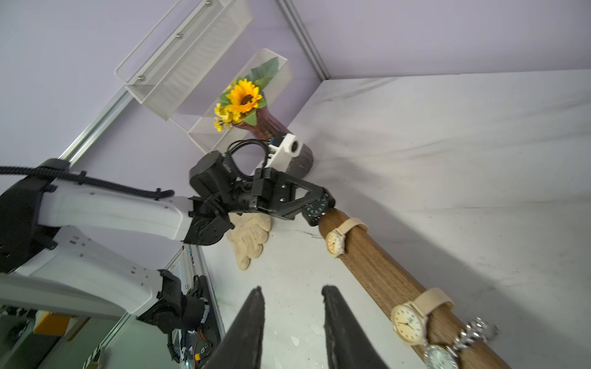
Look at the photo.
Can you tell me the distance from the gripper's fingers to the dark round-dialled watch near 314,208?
Around 9.2 inches, I'd say.

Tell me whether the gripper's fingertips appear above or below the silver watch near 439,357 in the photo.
In the photo, the gripper's fingertips are above the silver watch near 439,357.

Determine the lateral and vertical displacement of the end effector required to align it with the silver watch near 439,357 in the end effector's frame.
You'd move 5.1 inches right and 4.9 inches down.

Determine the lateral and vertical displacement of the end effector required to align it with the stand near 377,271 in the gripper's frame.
It's 4.1 inches right and 4.6 inches down in the gripper's frame.

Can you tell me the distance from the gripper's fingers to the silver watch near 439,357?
Around 7.2 inches, I'd say.

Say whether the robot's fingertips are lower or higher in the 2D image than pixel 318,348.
The robot's fingertips are higher in the 2D image.

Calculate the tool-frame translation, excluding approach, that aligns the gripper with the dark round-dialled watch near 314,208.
Move 1.3 inches right and 3.7 inches down.

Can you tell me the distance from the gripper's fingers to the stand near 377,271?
Around 7.7 inches, I'd say.

